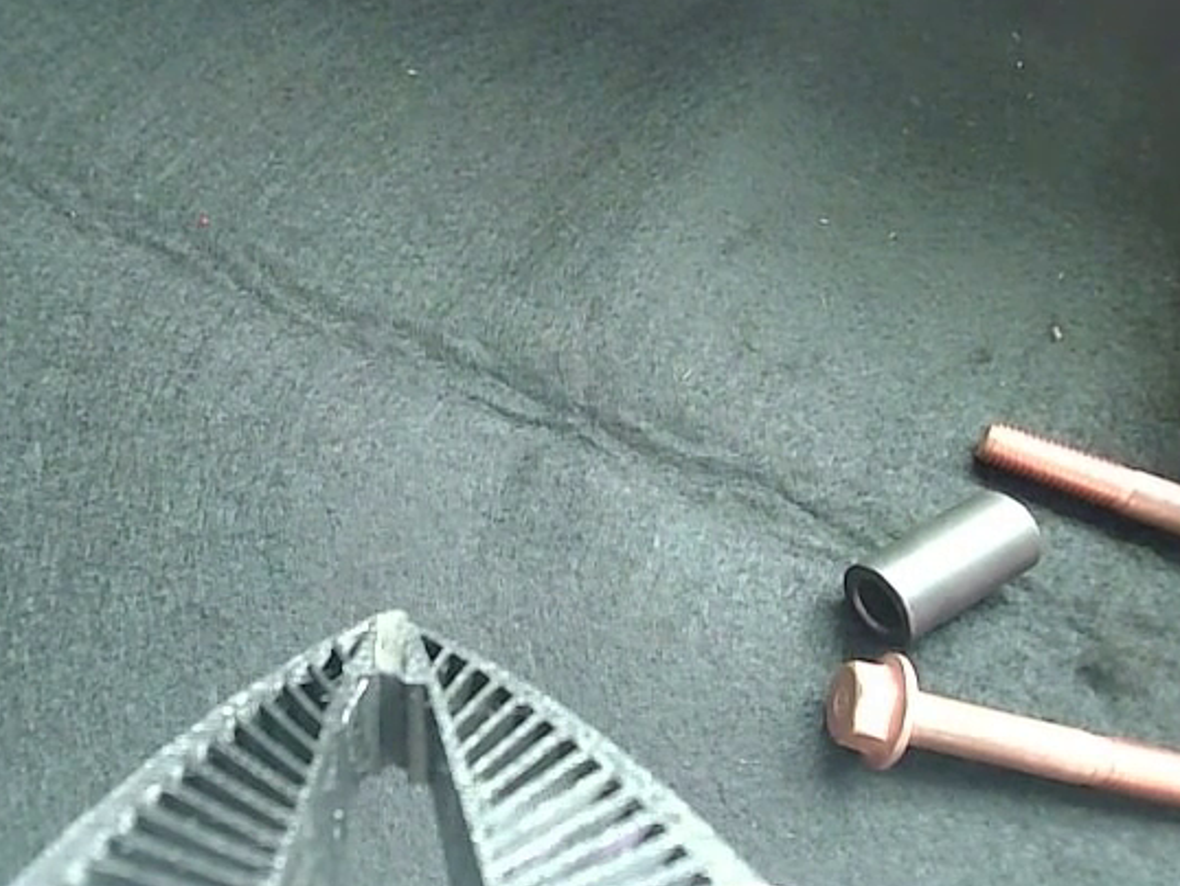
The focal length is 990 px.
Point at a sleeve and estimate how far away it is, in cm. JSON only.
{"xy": [942, 564], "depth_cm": 18.2}
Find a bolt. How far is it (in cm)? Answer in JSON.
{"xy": [1025, 733], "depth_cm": 17.2}
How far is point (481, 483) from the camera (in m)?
0.205
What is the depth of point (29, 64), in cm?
26.7
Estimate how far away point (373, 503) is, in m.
0.202
